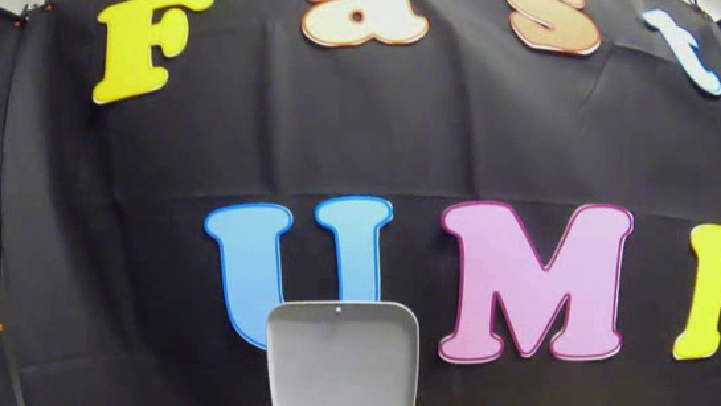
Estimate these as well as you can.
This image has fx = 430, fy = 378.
the spot at pixel (341, 70) depth (from camera)	75.0 cm
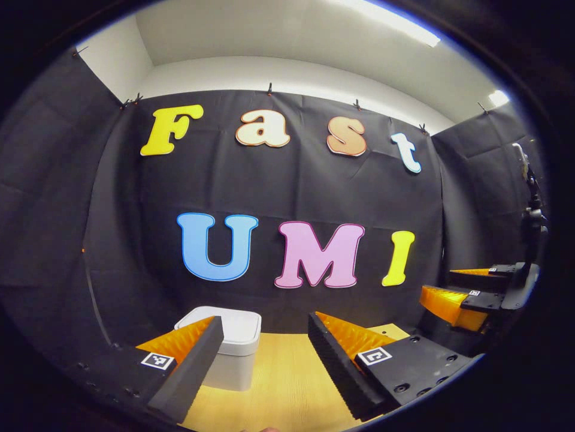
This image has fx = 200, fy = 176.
the spot at pixel (153, 135) depth (from camera)	68.0 cm
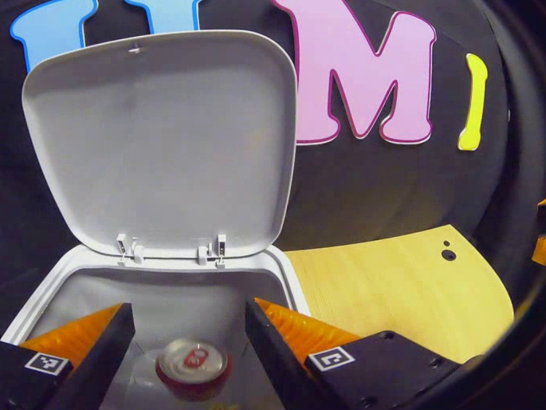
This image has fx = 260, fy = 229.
the spot at pixel (209, 305) depth (from camera)	27.6 cm
